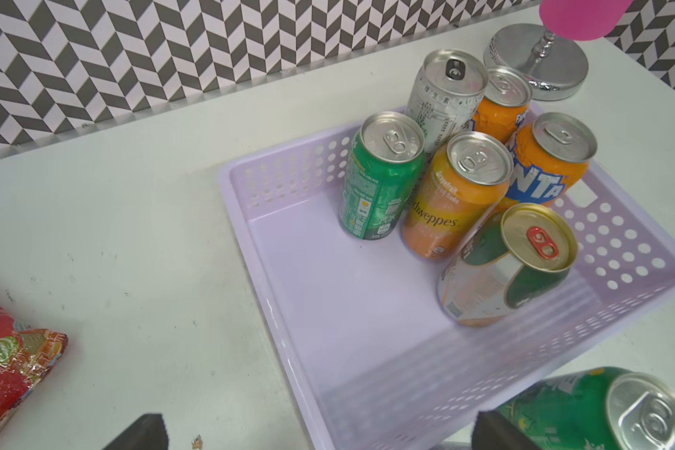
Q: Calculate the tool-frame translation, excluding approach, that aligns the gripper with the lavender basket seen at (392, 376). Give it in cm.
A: 8.0 cm right; 15.1 cm down
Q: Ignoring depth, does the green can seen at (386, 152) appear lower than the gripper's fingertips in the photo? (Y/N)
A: N
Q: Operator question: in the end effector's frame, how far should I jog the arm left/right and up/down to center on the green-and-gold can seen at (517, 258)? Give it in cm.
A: 15.0 cm right; 2.6 cm down
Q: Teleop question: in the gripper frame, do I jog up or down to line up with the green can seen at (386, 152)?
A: up
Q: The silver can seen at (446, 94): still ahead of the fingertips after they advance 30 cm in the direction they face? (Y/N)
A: N
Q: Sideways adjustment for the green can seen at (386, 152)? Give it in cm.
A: 6.9 cm right
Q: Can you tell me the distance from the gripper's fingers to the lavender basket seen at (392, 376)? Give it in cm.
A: 22.7 cm
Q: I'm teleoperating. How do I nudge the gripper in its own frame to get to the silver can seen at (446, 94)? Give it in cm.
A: 11.4 cm right; 6.8 cm up; 21.7 cm forward
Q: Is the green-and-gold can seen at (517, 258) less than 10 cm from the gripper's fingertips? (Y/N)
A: N
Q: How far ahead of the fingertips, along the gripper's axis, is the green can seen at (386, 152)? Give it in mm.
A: 208 mm
